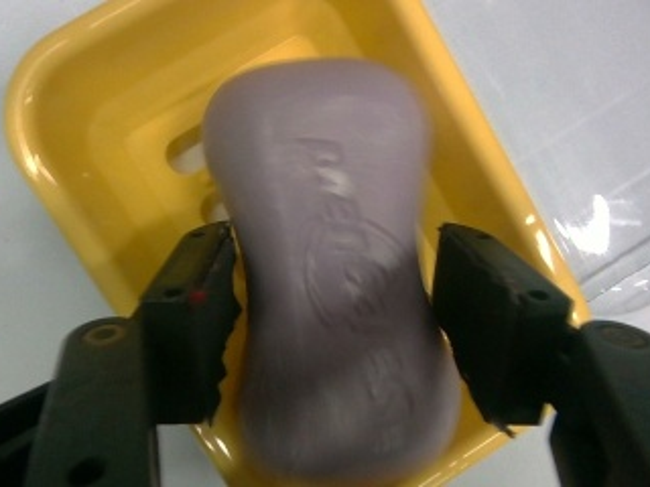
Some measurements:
From where the picture was taken, the yellow soap dish located at (76,122) is about 96 millimetres away.
Comparing the point at (569,70) and the lilac soap bar located at (332,266), the more distant object is the point at (569,70).
Seen from the camera, the point at (583,262) lies at a depth of 145 millimetres.
